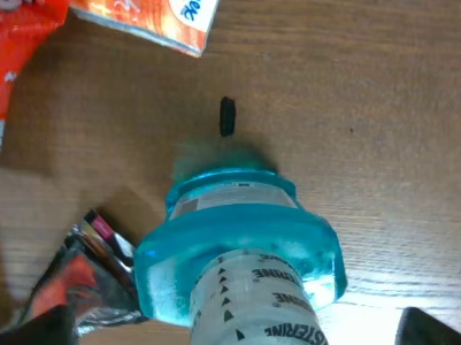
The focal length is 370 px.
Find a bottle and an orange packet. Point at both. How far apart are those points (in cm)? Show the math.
Bottle: pixel (246, 230), depth ~ 11.8 cm
Orange packet: pixel (160, 12), depth ~ 19.3 cm
Gap across the image ~ 11.4 cm
Depth gap = 19.3 - 11.8 = 7.5 cm
Distance = sqrt(gap across the image**2 + depth gap**2) = sqrt(11.4**2 + 7.5**2) = 13.6 cm
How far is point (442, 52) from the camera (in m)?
0.235
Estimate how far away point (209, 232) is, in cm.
11.9
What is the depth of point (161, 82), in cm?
23.0
